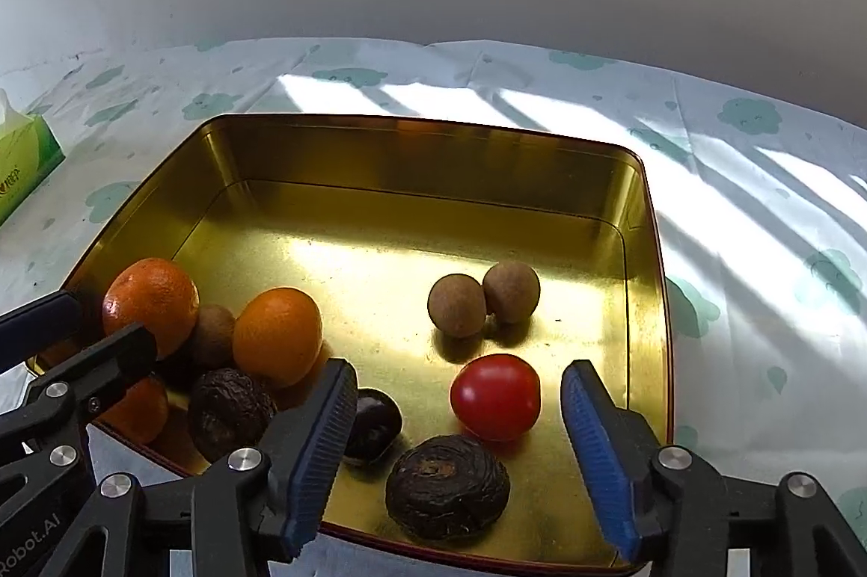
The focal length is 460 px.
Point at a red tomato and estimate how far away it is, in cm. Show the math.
Position in the image: (496, 396)
Edges: (463, 368), (532, 426)
Apparent size = √((532 − 463)² + (426 − 368)²) = 90 px
True size ≈ 3.1 cm
Depth = focal length × true size / apparent size = 460 × 3.1 / 90 = 15.8 cm
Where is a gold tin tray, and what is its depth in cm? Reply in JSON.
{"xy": [431, 163], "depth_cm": 23.1}
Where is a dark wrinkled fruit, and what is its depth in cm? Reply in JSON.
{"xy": [447, 486], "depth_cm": 12.0}
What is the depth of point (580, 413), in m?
0.10
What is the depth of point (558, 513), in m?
0.14
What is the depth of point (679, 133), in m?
0.30
